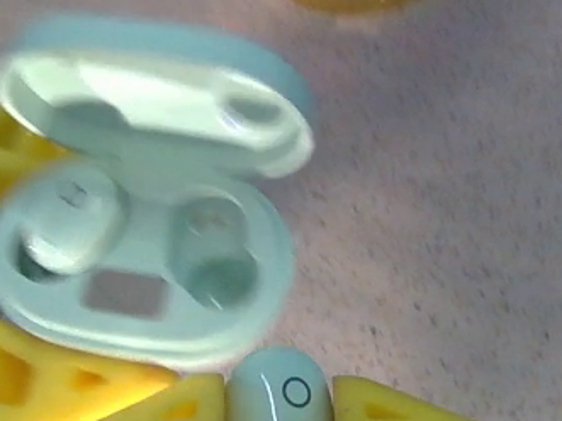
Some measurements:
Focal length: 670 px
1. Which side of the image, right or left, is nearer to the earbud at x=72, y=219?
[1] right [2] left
2
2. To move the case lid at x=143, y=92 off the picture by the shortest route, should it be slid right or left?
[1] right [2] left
2
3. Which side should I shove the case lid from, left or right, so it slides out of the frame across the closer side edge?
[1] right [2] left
1
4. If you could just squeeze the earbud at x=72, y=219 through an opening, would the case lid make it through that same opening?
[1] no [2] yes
1
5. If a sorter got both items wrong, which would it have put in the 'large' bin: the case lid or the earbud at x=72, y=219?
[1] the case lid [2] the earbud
2
